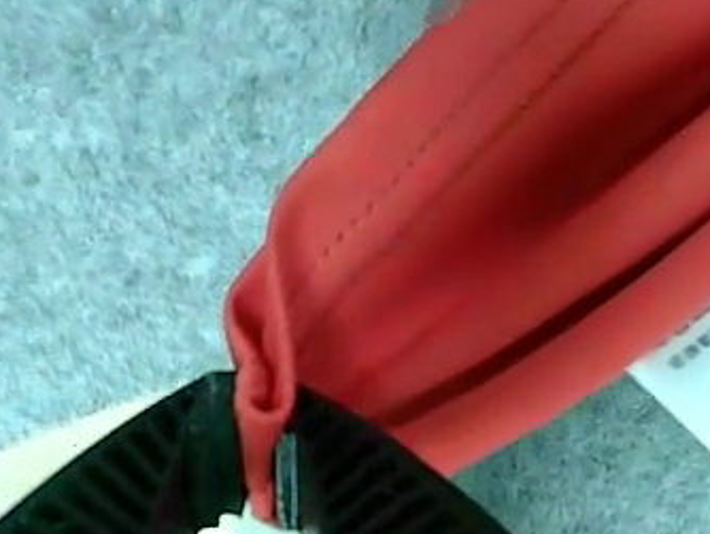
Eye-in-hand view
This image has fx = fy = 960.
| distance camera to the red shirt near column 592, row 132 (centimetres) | 16 |
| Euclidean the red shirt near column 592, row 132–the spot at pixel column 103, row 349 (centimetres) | 11 |
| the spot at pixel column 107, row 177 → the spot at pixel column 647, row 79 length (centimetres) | 10 |
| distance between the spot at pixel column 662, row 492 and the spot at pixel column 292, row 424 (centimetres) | 16 |
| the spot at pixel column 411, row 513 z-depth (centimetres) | 10 |
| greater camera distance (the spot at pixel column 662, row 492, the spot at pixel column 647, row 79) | spot at pixel column 662, row 492 |
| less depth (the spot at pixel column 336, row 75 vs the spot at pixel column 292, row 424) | spot at pixel column 292, row 424 |
